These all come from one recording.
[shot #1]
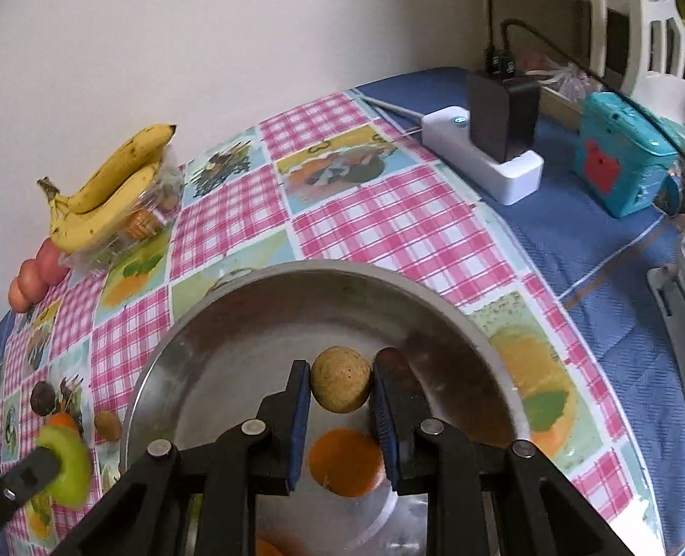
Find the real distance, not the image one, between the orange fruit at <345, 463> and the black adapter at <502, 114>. 9 inches.
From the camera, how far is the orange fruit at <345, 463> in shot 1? 5 inches.
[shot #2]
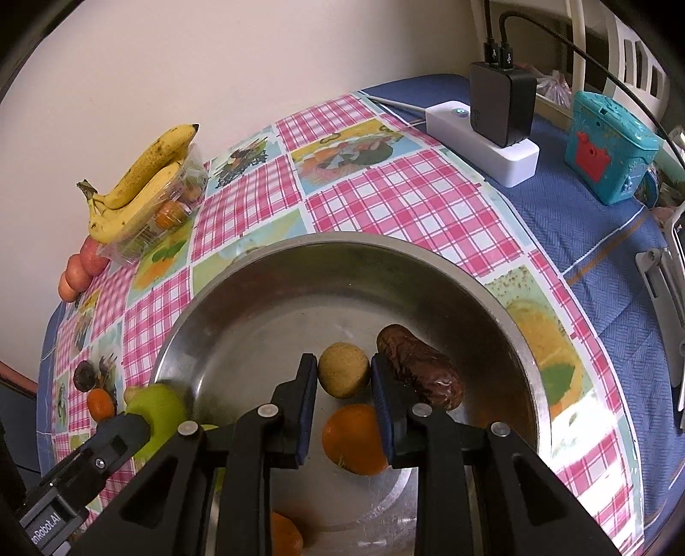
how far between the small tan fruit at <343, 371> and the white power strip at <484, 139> 8 inches.
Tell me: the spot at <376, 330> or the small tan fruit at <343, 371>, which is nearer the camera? The small tan fruit at <343, 371>.
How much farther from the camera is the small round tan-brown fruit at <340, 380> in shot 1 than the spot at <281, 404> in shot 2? 1 inch.
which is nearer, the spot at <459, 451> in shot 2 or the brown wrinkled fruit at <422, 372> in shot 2 The spot at <459, 451> in shot 2.
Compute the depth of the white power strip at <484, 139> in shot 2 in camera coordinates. 6 inches.
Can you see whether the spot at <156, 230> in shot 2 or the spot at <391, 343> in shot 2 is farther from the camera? The spot at <156, 230> in shot 2.
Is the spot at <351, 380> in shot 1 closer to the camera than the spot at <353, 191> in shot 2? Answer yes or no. Yes.
